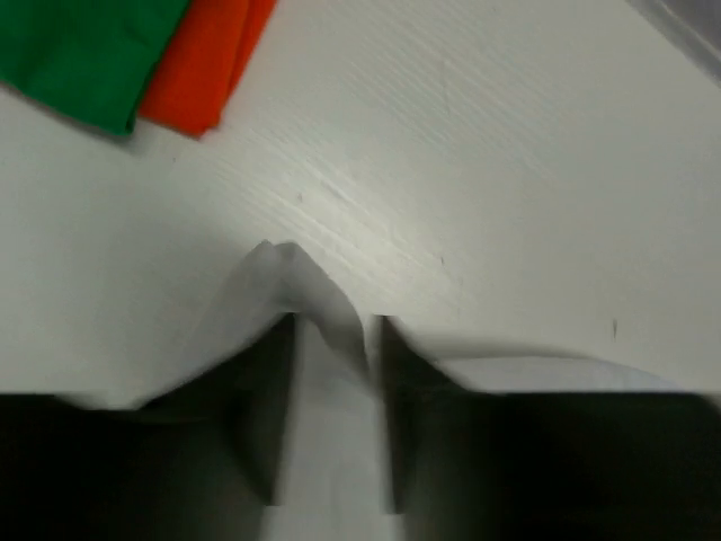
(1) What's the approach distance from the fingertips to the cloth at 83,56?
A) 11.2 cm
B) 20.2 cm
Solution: A)
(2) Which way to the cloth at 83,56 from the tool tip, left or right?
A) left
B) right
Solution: A)
